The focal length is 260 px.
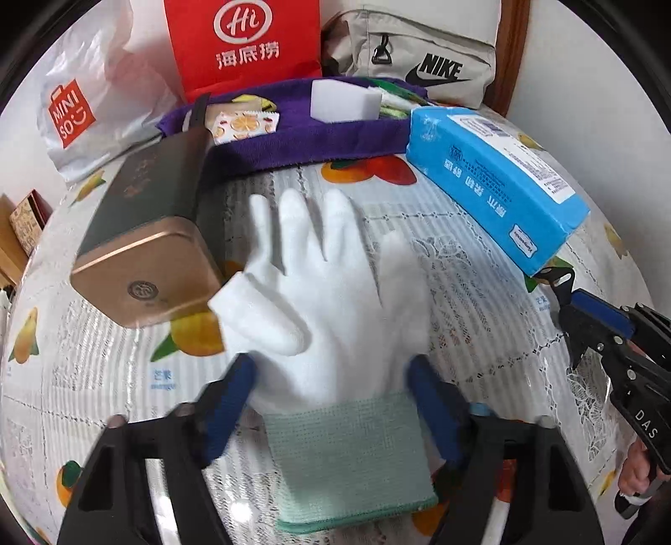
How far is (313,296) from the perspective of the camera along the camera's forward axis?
0.437ft

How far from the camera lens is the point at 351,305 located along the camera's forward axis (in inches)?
5.12

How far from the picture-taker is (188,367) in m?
0.118

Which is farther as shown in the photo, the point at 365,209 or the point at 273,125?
the point at 273,125

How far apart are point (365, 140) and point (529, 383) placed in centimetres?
22.2

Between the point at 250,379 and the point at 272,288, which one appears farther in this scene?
the point at 272,288

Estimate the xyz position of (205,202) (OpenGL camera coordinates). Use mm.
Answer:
(-67, 47, -120)

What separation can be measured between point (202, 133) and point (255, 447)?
0.194 metres

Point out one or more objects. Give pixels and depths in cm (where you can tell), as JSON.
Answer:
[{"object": "red paper bag", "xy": [247, 42]}, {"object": "white sponge", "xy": [346, 100], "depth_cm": 20.7}, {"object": "purple cloth tray", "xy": [318, 134], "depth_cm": 18.2}, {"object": "beige Nike bag", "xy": [420, 54]}, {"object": "white glove", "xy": [336, 302], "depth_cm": 13.1}, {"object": "white Miniso bag", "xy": [84, 100]}]

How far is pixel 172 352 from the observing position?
4.78 inches

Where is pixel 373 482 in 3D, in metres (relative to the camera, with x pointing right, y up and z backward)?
(0.018, -0.082, -0.087)

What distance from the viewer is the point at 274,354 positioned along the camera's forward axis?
4.62 inches

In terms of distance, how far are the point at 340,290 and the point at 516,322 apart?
0.372ft

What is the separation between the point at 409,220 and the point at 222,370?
0.154 m

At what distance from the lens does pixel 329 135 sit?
0.185m

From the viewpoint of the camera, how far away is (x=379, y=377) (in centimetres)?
11.3

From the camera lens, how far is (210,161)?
0.142 meters

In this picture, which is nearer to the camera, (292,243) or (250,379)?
(250,379)
